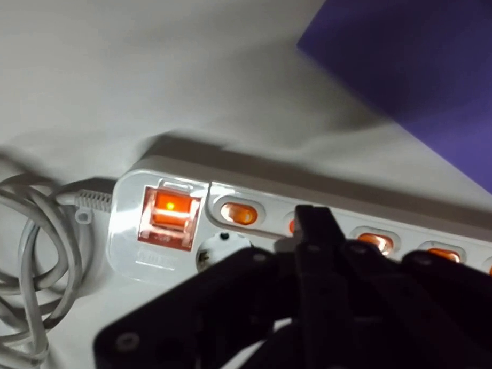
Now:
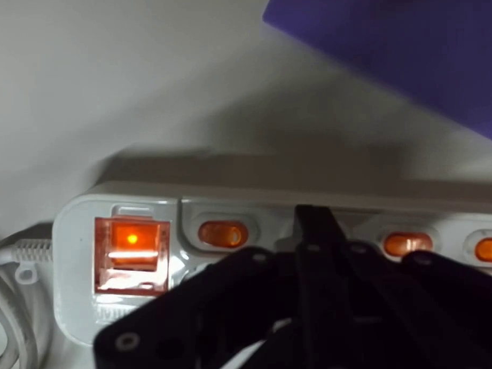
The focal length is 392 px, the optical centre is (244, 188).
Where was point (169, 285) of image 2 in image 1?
[192, 244]
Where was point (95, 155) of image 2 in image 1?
[146, 132]
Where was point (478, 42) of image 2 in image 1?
[465, 94]
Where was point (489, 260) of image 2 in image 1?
hidden
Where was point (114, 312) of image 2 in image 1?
[149, 256]
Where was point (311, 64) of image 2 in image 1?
[329, 89]
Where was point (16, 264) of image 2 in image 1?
[77, 207]
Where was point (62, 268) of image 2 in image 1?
[116, 219]
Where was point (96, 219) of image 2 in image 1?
[147, 188]
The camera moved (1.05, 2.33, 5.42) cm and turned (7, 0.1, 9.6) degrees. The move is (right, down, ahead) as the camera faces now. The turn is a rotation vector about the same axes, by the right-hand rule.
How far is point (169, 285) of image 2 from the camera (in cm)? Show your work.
In image 1: (192, 244)
Lens distortion: small
With the camera's turn undone = (192, 244) rotated by (-7, -0.1, -9.6) degrees = (204, 302)
Parallax in x = 204 - 169 = 35 px
Pixels from centre = 204 - 244 = -40 px
Depth = (focal length * move right - pixels from centre * move ahead) / parallax = (392 * 1.05 - (-40) * 5.42) / 35 = (411.6 - (-216.8)) / 35 = 628.4 / 35 = 18.0 cm
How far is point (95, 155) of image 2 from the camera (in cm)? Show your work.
In image 1: (146, 132)
Lens distortion: small
With the camera's turn undone = (146, 132) rotated by (-7, -0.1, -9.6) degrees = (142, 197)
Parallax in x = 142 - 95 = 47 px
Pixels from centre = 142 - 244 = -102 px
Depth = (focal length * move right - pixels from centre * move ahead) / parallax = (392 * 1.05 - (-102) * 5.42) / 47 = (411.6 - (-552.84)) / 47 = 964.44 / 47 = 20.5 cm
